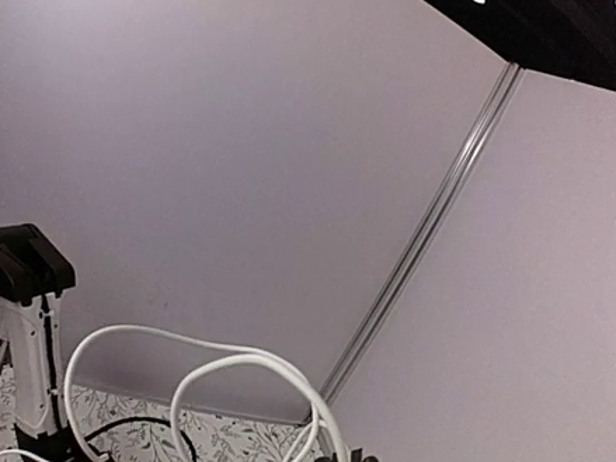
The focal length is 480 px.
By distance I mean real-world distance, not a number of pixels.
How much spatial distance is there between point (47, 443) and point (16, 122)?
1.661 feet

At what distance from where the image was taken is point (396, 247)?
100.4 centimetres

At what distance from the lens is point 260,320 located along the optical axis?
3.227 feet

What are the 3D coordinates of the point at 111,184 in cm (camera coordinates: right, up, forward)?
(-34.0, 7.9, 77.9)

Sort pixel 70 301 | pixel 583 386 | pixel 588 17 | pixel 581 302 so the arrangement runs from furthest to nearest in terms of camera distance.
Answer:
pixel 588 17 > pixel 70 301 > pixel 581 302 > pixel 583 386

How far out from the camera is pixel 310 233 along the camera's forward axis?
93.3 centimetres

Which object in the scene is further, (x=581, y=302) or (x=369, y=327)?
(x=369, y=327)

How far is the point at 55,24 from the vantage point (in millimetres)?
641

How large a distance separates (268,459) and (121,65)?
0.798 m

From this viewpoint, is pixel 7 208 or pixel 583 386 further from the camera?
pixel 7 208

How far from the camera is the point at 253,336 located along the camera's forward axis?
0.996 m

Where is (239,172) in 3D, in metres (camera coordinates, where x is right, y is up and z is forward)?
(-0.122, 0.104, 0.839)

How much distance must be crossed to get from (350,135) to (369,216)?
0.177m

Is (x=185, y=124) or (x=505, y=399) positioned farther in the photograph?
(x=185, y=124)

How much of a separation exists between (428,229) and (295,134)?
355 mm

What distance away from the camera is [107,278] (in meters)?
0.850

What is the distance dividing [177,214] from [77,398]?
413 mm

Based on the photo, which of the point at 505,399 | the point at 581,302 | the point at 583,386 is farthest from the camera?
the point at 505,399

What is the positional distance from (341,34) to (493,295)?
1.727 ft

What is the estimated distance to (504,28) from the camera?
10.885ft

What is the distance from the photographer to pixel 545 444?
594 millimetres

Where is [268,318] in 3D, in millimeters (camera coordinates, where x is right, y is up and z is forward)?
(-83, -181, 989)

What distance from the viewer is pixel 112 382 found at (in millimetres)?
934
